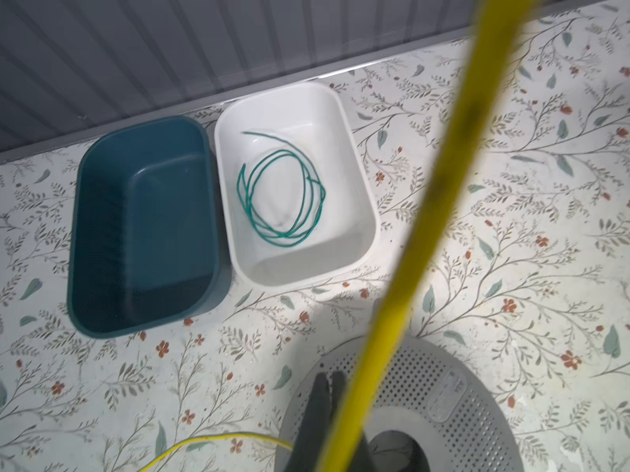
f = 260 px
Quick one: depth of the surface at x=188, y=451?
Roughly 11.5 inches
What's the length of the vector from the surface at x=323, y=89 to the surface at x=469, y=401?
Roughly 13.9 inches
how far away is the surface at x=469, y=401 from the camera in this shot
Roughly 8.6 inches
Looking at this photo, what's the depth of the surface at x=323, y=89?
Roughly 13.4 inches
Compute the depth of the surface at x=52, y=47 in camera coordinates.
Roughly 14.6 inches
Between the surface at x=391, y=244 and the surface at x=52, y=47, what's the distance?
Roughly 20.0 inches
What's the camera depth reading for the surface at x=391, y=244?
Roughly 13.2 inches
